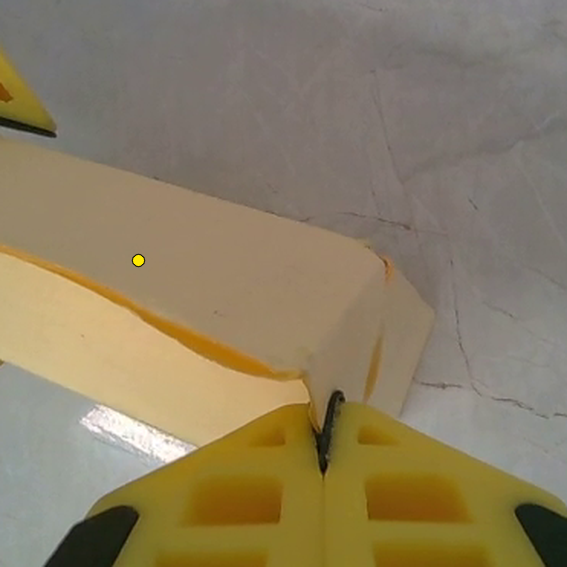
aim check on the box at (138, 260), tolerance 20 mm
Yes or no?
No.
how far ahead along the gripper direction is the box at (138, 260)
17 mm.
